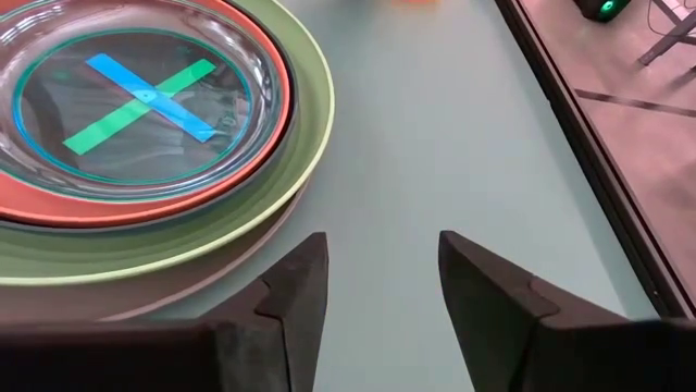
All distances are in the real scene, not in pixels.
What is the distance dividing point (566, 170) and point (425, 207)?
15.5cm

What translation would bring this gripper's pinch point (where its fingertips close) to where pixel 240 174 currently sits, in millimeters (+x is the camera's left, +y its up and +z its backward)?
(67, 30, -74)

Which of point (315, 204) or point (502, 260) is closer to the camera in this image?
point (502, 260)

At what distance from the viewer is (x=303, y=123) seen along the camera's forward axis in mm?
220

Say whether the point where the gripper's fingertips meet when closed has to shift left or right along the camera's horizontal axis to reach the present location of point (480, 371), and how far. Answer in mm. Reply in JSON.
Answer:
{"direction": "right", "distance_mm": 19}

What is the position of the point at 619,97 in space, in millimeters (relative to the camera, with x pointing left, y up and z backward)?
(-1777, 657, -2300)

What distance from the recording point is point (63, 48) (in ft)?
0.668

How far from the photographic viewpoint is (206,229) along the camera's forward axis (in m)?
0.168

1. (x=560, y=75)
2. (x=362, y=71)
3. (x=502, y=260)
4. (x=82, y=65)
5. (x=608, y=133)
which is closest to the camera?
(x=502, y=260)

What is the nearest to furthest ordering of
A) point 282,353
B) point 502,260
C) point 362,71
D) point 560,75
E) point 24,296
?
point 282,353, point 502,260, point 24,296, point 362,71, point 560,75

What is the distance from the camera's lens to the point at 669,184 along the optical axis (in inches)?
76.44

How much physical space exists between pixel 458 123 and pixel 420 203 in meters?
0.098

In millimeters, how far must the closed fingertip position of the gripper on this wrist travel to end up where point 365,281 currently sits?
104

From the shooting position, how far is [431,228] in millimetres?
240

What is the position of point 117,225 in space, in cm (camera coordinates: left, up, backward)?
(9.8, -1.2, -14.9)

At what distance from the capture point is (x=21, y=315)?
0.150 metres

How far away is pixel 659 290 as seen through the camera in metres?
0.262

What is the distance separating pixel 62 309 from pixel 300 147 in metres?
0.136

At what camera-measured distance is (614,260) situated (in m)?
0.270

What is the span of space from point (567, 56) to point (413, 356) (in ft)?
9.407

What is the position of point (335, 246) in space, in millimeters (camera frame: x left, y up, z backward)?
(8, -30, -215)

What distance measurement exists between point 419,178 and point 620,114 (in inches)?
101.74

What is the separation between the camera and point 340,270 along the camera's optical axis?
20.8 cm

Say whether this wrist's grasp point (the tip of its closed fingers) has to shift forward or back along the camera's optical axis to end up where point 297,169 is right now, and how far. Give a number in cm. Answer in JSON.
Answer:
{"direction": "forward", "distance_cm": 8.1}

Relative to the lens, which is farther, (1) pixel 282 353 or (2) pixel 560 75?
(2) pixel 560 75

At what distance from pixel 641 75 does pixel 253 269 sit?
3.334m

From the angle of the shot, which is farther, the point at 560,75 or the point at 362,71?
the point at 560,75
